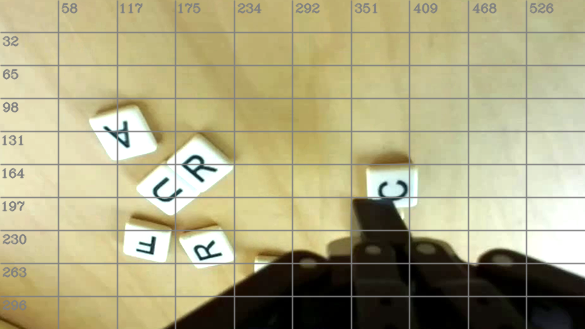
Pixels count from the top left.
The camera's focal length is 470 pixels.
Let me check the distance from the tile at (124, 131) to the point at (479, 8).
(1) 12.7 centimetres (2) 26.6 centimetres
(1)
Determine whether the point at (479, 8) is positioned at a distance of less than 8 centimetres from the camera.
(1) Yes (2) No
(2)
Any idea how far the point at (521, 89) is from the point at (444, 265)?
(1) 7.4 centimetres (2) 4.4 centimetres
(1)
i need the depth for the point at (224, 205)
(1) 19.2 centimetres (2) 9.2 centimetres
(1)
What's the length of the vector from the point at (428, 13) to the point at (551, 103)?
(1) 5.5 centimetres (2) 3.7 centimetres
(1)
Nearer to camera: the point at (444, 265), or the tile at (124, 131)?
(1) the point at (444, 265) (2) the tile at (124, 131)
(1)
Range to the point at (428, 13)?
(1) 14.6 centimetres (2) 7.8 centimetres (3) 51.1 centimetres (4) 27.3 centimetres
(1)
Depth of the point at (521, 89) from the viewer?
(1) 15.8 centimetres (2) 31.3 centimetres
(1)
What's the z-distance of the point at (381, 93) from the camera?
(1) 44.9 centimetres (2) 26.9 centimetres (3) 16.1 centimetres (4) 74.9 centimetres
(3)
